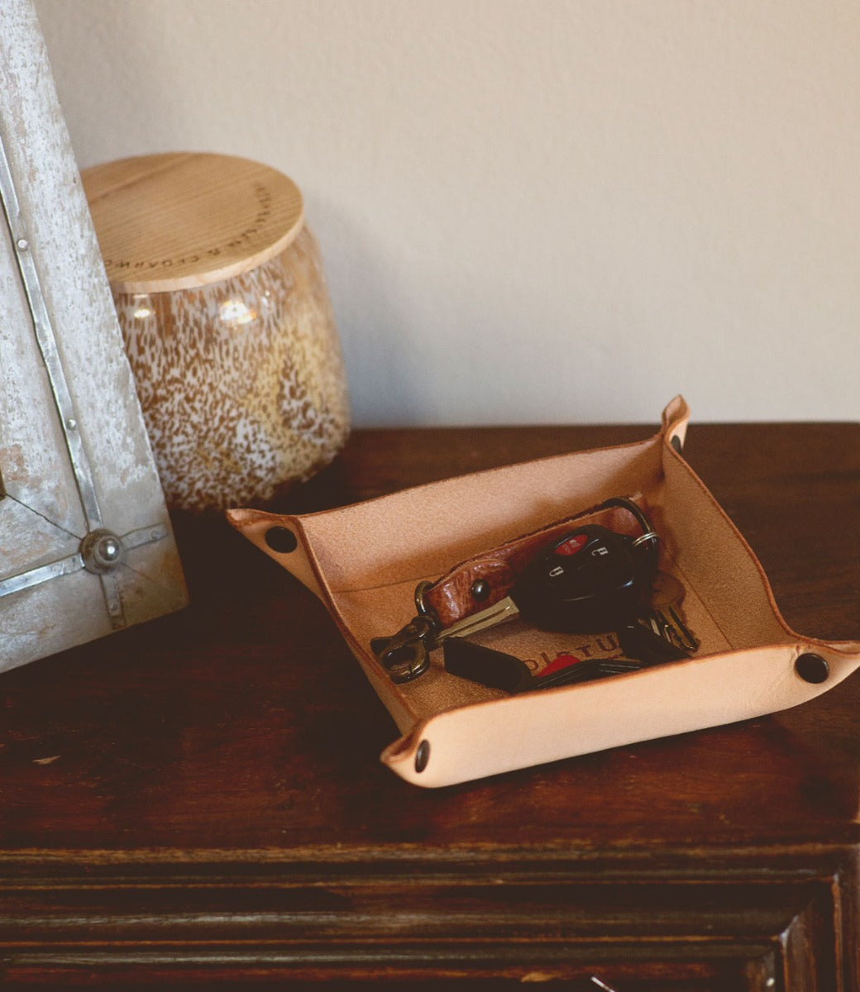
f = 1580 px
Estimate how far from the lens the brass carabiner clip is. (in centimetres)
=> 54.9
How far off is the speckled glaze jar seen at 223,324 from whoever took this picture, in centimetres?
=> 59.4
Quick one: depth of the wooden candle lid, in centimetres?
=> 62.2
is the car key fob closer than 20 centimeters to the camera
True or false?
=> false
